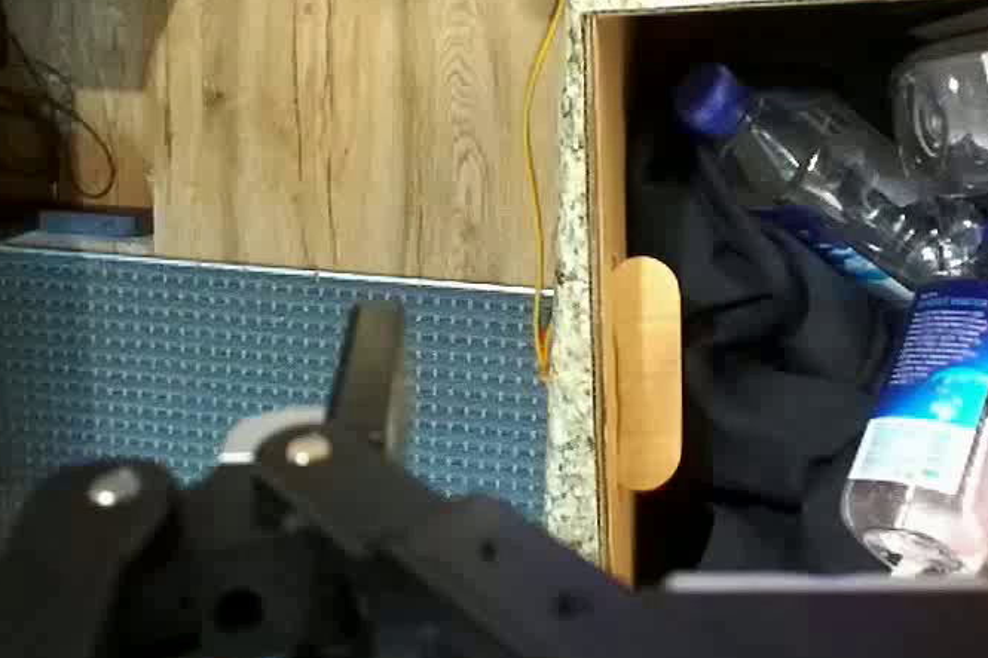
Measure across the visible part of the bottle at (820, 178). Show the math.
Real span ~ 6.1 cm
Edge pixels: (787, 223), (864, 121)
Span in the image = sqrt((864 - 787)**2 + (223 - 121)**2) = 128 px
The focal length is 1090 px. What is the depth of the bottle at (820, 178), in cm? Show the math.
Depth = focal length * real span / span in the image = 1090 * 6.1 / 128 = 51.9 cm
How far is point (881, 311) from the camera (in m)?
0.548
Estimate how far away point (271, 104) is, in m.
1.587
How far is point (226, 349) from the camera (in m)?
1.698
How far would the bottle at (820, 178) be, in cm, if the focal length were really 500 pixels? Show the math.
Depth = focal length * real span / span in the image = 500 * 6.1 / 128 = 23.8 cm
